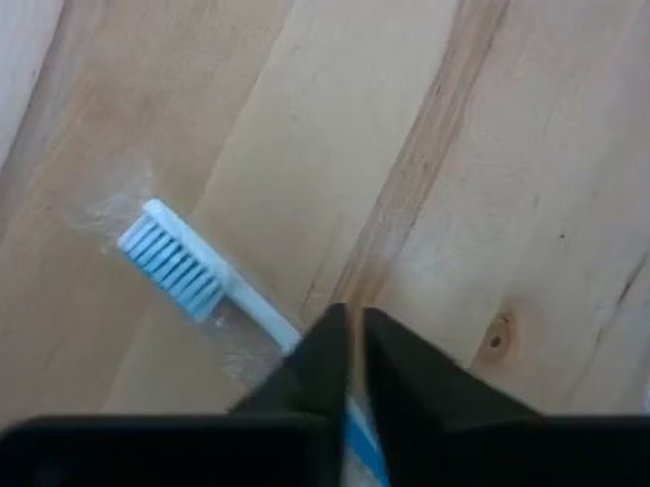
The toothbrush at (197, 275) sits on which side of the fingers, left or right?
Left
